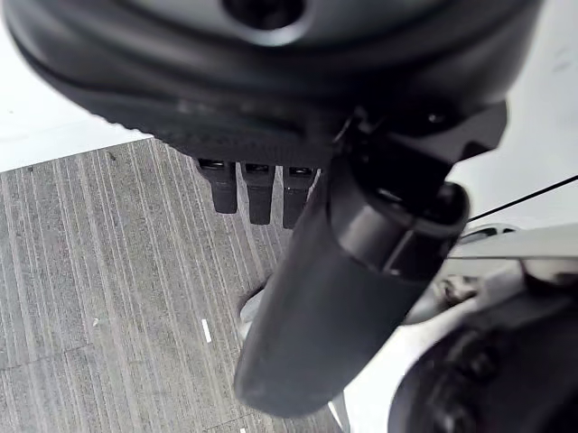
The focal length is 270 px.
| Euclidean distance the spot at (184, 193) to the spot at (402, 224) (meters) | 0.681 |
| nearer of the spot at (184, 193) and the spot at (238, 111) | spot at (238, 111) |
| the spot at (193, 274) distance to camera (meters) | 0.624 |
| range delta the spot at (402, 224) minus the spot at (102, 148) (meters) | -0.608 |
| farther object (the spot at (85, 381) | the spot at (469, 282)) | spot at (85, 381) |
